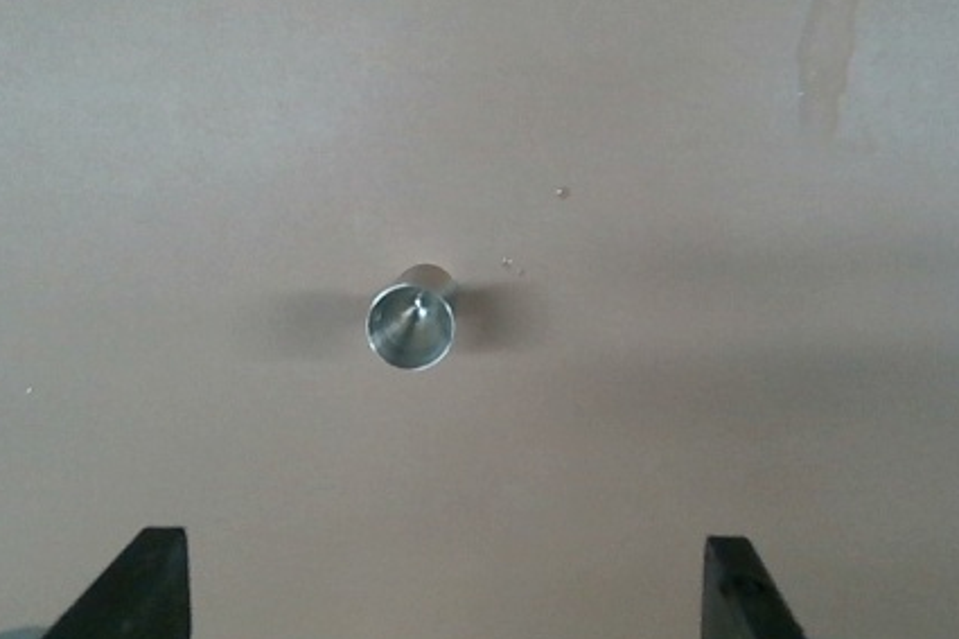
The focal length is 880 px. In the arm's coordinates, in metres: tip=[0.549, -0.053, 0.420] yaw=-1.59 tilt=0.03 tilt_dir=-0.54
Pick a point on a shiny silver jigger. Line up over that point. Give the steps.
Shiny silver jigger: pixel (411, 317)
Where the gripper would land: (477, 299)
Gap right in the image ≈ -0.039 m
Gap up in the image ≈ -0.003 m
Image right, in the arm's axes = (cos(yaw), sin(yaw)) = (cos(-1.59), sin(-1.59)) = (-0.019, -1.000)
Image up, in the arm's axes = (-sin(yaw), cos(yaw)) = (1.000, -0.019)
Move = gap right × image right + gap up × image up = -0.039 × (-0.019, -1.000) + (-0.003) × (1.000, -0.019) = (-0.002, 0.039) m
Target = tip + move = (0.549, -0.053) + (-0.002, 0.039) = (0.547, -0.014) m
Distance to move = √((-0.002)² + 0.039²) = 0.039 m
Lined up before the move (within 0.02 m)? 0.039 ≥ 0.02, so no
